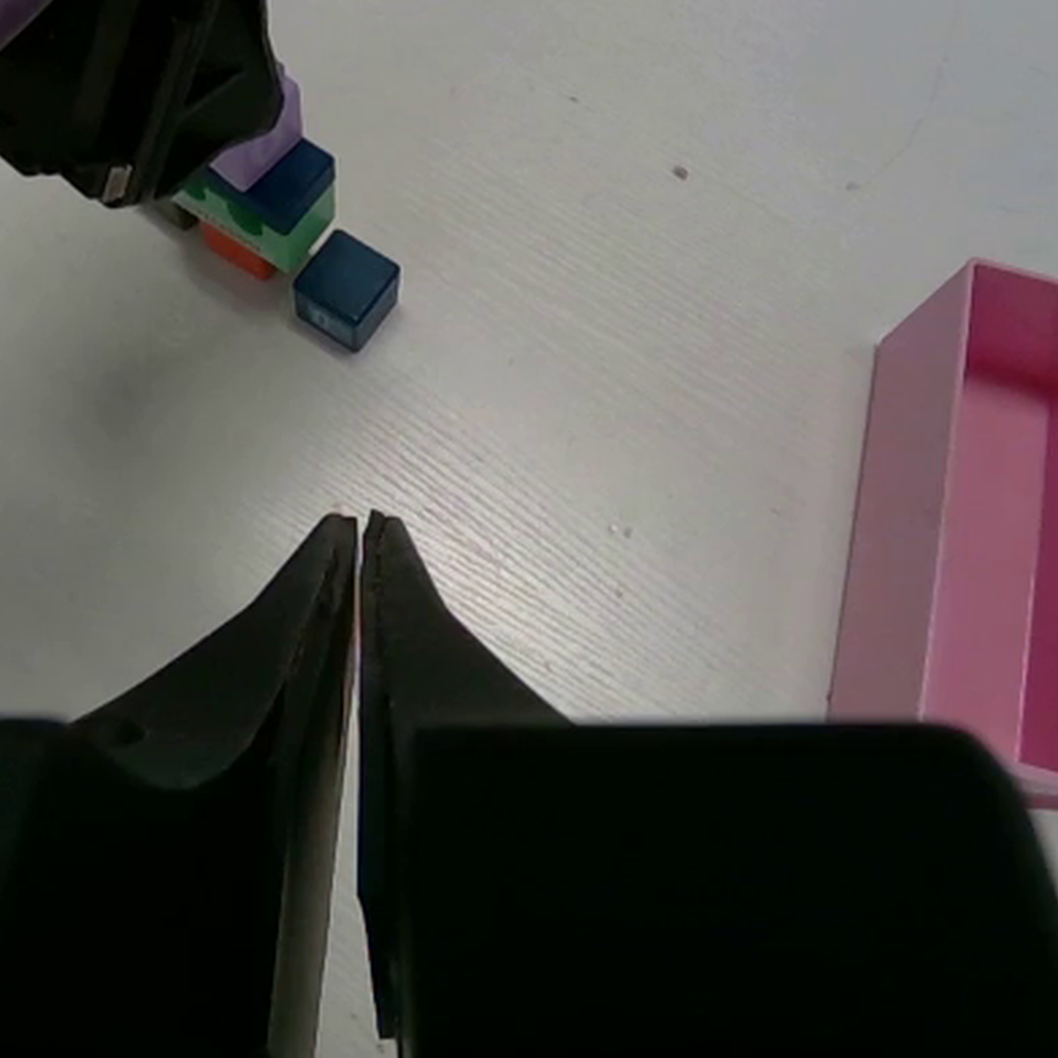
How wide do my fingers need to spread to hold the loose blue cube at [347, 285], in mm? 36 millimetres
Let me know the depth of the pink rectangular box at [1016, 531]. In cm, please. 39.9 centimetres
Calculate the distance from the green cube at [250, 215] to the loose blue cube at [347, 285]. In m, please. 0.047 metres
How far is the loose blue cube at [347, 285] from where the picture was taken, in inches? 15.5 inches
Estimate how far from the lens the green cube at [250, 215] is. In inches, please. 14.4 inches
